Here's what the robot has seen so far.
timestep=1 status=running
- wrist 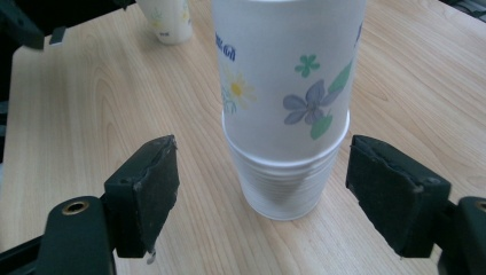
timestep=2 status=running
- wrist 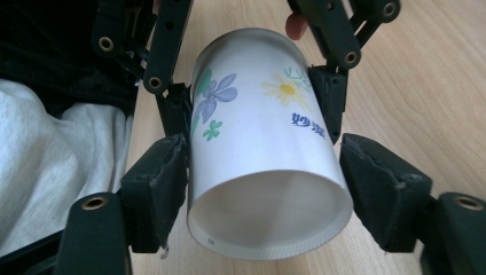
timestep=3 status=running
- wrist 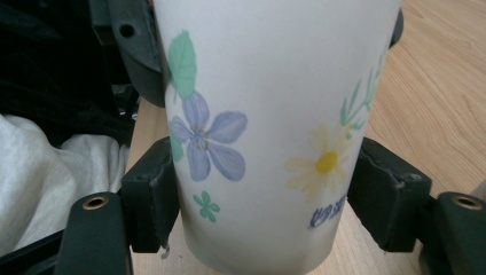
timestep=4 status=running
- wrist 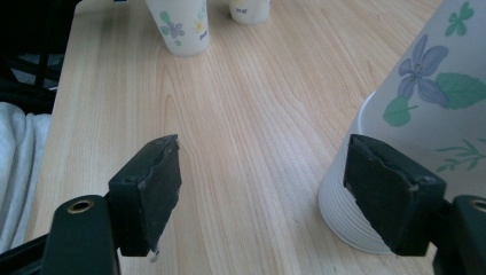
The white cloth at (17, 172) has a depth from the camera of 21 cm.
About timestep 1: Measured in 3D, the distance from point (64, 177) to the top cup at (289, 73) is 28 cm.
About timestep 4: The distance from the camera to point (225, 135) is 24 cm.
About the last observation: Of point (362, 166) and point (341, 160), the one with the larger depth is point (341, 160).
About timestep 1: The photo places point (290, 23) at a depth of 7 cm.
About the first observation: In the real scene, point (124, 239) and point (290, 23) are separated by 8 cm, point to point.
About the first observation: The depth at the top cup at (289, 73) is 9 cm.
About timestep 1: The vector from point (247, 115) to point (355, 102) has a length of 20 cm.
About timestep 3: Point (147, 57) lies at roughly 7 cm from the camera.
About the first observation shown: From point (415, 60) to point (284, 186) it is 26 cm.
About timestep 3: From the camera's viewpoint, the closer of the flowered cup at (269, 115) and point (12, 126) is the flowered cup at (269, 115).
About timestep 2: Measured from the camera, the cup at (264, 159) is 6 cm away.
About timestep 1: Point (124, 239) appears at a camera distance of 7 cm.
